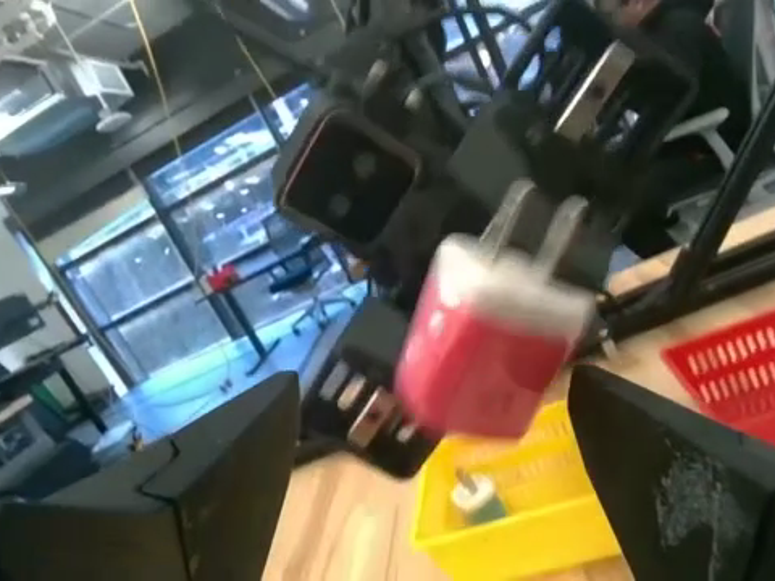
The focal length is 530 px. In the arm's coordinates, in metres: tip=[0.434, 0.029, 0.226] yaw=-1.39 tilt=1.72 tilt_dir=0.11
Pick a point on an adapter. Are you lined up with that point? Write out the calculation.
Adapter: at (494, 347)
Spot straight below the gripper: (440, 387)
Gap right in the picture ≈ 0.013 m
Gap up in the picture ≈ -0.008 m (measured in the arm's xy plane; from this camera angle, the point appears above the landing spot)
Picture right, in the arm's axes = (cos(yaw), sin(yaw)) = (cos(-1.39), sin(-1.39)) = (0.180, -0.984)
Picture up, in the arm's axes = (-sin(yaw), cos(yaw)) = (0.984, 0.180)
Move = gap right × picture right + gap up × picture up = 0.013 × (0.180, -0.984) + (-0.008) × (0.984, 0.180) = (-0.006, -0.014) m
Target = tip + move = (0.434, 0.029) + (-0.006, -0.014) = (0.428, 0.015) m
Distance to move = √((-0.006)² + (-0.014)²) = 0.015 m
Lined up (within 0.02 m)? 0.015 < 0.02, so yes
